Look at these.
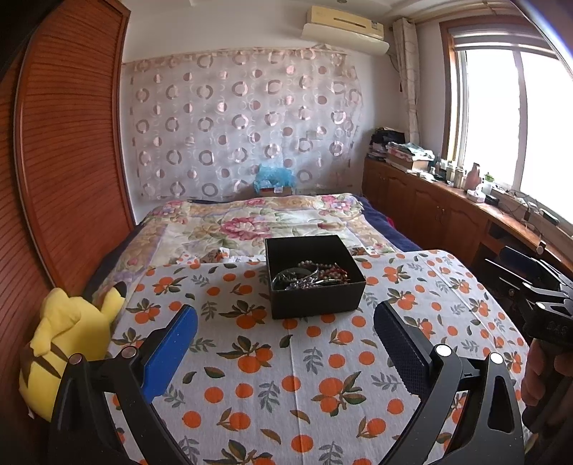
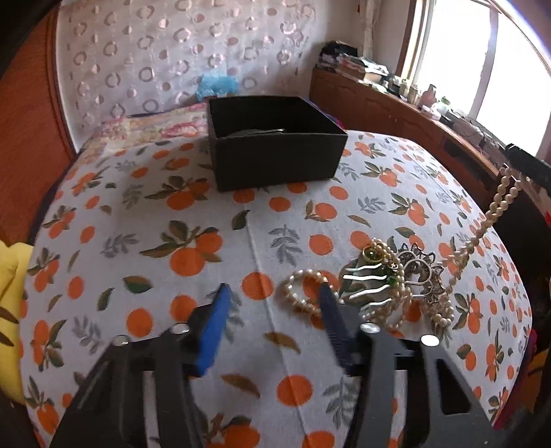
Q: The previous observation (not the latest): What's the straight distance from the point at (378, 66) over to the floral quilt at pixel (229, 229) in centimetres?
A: 227.3 cm
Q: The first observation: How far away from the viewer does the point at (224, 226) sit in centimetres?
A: 116.0 cm
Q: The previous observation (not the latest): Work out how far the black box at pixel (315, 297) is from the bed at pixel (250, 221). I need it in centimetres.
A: 97.4 cm
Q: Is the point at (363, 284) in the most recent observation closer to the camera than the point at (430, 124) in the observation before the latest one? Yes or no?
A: yes
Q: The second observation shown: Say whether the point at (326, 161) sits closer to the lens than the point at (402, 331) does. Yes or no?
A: no
